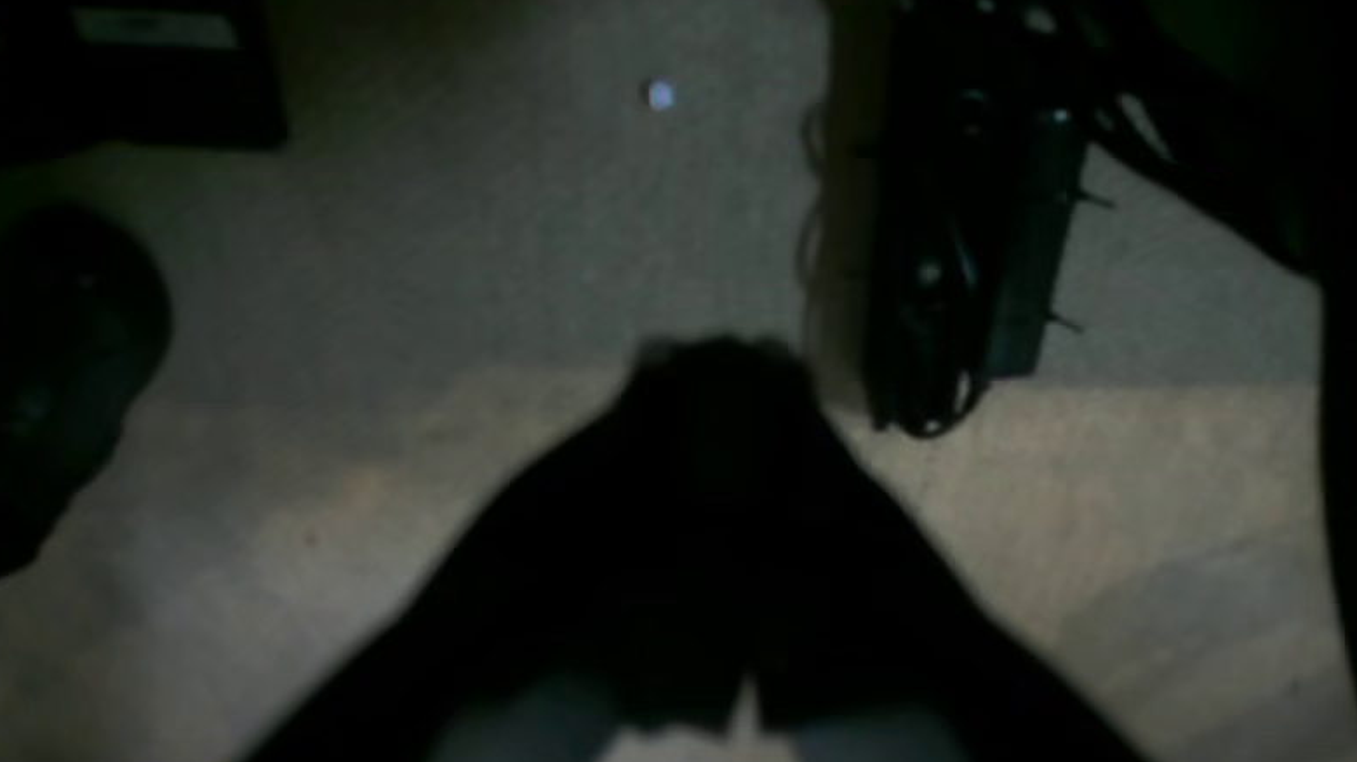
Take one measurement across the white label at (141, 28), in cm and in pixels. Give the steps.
Physical size ≈ 9.5 cm
Endpoints: (75, 26), (235, 32)
Size in pixels = √((235 - 75)² + (32 - 26)²) = 160 px
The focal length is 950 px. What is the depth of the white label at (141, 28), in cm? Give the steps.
Depth = focal length × physical size / size in pixels = 950 × 9.5 / 160 = 56.4 cm
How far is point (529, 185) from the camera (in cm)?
64.0
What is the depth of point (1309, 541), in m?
0.856
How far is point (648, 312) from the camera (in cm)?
69.8
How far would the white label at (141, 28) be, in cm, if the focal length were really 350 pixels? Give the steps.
Depth = focal length × physical size / size in pixels = 350 × 9.5 / 160 = 20.8 cm
